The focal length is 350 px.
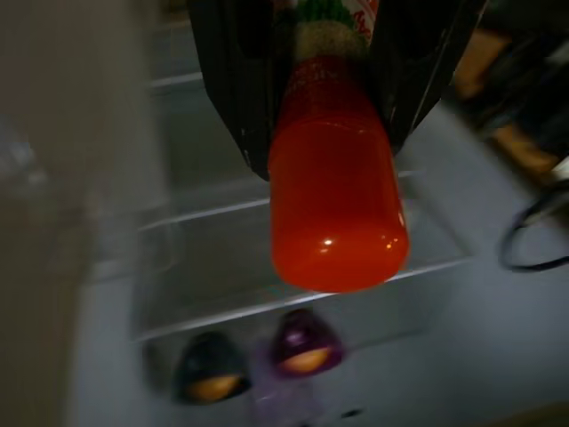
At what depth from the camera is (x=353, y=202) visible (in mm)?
61

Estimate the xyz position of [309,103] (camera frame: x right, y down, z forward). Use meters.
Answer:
(0.005, -0.023, 0.069)

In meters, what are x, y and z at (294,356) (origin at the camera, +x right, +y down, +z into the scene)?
(0.011, 0.159, 0.410)

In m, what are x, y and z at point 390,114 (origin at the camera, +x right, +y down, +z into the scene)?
(0.022, -0.022, 0.072)

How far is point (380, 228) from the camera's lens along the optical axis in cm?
6.0

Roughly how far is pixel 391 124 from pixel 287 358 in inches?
15.21

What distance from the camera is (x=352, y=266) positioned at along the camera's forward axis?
64 millimetres

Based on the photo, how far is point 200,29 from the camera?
0.202ft

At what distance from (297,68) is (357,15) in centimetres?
2.0

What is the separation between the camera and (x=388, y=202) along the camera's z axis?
6.3 cm

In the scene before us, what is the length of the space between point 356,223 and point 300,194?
0.011 m

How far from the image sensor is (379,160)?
2.56 inches

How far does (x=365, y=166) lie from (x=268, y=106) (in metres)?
0.024

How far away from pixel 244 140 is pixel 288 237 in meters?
0.027

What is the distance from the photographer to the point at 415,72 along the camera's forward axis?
65 mm

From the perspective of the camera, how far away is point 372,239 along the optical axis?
6.0 cm

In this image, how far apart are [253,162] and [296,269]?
0.030 m

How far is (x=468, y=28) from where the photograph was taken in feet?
0.202
